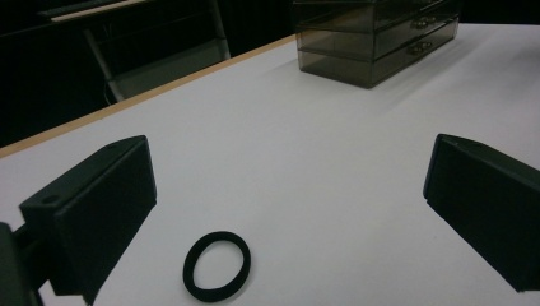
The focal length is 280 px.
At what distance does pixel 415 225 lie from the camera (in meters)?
0.189

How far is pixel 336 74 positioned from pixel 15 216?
39.9 cm

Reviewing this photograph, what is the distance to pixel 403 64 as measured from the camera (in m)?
0.384

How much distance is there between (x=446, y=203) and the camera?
8.4 centimetres

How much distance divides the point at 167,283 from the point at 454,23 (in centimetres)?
52.8

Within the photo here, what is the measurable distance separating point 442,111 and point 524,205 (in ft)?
0.891

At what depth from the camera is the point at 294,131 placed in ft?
1.008

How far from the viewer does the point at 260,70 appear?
0.490 metres

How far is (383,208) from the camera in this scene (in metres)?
0.204

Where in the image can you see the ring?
[218,267]

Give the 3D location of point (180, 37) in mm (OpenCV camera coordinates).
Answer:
(-561, -721, 1719)

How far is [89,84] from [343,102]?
1682 mm

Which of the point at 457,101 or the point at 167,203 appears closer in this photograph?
the point at 167,203

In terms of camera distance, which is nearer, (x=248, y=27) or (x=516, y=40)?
(x=516, y=40)

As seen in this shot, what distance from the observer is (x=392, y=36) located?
344mm

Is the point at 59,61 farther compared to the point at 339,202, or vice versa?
the point at 59,61

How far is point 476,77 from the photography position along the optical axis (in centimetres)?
34.7

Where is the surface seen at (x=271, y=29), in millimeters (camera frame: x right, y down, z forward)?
(13, -896, 2005)
